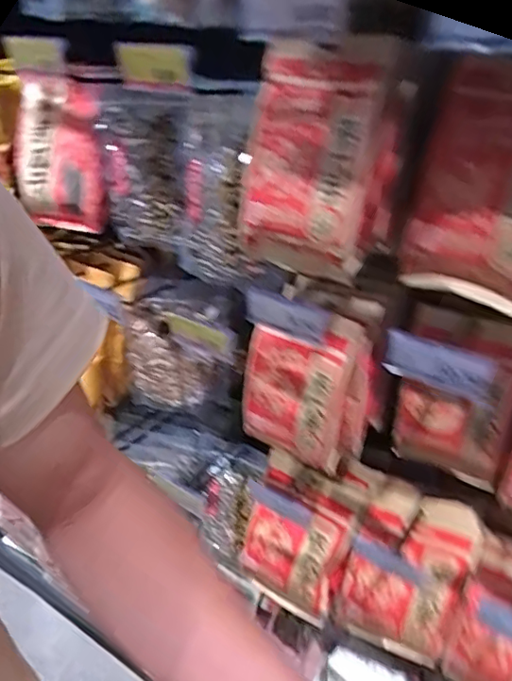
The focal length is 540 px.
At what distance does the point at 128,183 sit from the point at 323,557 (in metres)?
0.647

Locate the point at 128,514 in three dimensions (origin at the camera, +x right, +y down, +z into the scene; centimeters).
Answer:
(-7.8, 10.7, 33.2)

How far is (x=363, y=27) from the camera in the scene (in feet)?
1.736

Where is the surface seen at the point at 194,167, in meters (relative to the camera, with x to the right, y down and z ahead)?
(-0.082, -0.229, 0.712)

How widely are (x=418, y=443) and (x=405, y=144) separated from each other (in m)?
0.409

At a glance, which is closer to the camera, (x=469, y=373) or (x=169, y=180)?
(x=469, y=373)

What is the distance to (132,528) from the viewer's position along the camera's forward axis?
1.080ft

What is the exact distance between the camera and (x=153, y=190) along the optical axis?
0.835m

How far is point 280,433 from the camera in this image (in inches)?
27.88

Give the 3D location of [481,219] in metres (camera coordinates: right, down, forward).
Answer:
(0.220, -0.118, 0.527)

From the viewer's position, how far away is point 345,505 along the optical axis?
81.6 cm

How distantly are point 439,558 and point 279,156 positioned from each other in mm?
610

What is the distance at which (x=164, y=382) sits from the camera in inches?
38.30

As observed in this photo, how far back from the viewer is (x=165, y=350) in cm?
94.8

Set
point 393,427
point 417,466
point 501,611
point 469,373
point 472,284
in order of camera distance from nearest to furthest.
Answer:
point 469,373 < point 472,284 < point 501,611 < point 393,427 < point 417,466

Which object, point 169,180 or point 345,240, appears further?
point 169,180

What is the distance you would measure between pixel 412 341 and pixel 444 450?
0.906 feet

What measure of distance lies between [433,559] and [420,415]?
239mm

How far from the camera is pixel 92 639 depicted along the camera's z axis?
1366 millimetres

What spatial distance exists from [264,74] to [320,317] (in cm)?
25.3

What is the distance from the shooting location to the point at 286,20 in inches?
16.69

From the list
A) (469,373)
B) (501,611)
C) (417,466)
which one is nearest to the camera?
(469,373)
